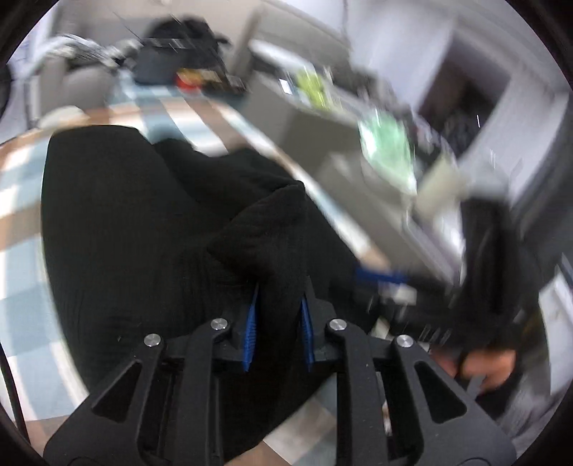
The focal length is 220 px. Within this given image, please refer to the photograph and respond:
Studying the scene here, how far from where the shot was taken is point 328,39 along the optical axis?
8.283ft

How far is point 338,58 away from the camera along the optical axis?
2966 millimetres

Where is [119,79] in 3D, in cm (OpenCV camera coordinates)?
(-87.7, -80.4, 75.4)

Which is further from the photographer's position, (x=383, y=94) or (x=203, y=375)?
(x=383, y=94)

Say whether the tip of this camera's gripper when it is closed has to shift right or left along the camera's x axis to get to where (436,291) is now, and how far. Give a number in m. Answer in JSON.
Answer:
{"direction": "right", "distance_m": 0.125}

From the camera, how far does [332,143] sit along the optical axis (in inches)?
35.26

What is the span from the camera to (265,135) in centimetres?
78.0

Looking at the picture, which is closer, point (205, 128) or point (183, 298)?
point (183, 298)

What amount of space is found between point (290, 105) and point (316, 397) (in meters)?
0.77

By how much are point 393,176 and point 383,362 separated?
18.69 inches

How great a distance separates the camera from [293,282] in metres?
0.10

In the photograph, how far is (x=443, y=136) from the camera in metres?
2.83

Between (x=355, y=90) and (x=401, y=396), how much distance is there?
9.370 feet

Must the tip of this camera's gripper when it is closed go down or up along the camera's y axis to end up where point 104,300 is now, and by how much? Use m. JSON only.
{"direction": "down", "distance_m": 0.029}

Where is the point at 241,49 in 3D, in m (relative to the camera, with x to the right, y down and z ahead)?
(-0.471, -2.144, 2.005)

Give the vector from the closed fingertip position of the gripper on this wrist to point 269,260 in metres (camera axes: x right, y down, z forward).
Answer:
(-0.005, -0.019, -0.027)

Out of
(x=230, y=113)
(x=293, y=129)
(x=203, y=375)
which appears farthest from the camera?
(x=293, y=129)

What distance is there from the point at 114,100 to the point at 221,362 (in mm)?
1151

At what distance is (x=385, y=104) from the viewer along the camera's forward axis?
2142 millimetres

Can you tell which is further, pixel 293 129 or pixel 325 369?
pixel 293 129

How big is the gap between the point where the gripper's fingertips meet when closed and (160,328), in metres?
0.11

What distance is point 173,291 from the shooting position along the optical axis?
0.17 meters

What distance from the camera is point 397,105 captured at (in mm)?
2166

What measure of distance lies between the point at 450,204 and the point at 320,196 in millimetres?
338

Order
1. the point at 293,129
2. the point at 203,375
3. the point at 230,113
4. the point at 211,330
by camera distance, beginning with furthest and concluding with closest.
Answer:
the point at 293,129 → the point at 230,113 → the point at 211,330 → the point at 203,375

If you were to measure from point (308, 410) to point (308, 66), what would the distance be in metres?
2.94

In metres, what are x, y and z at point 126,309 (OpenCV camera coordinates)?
(-0.130, 0.070, 0.144)
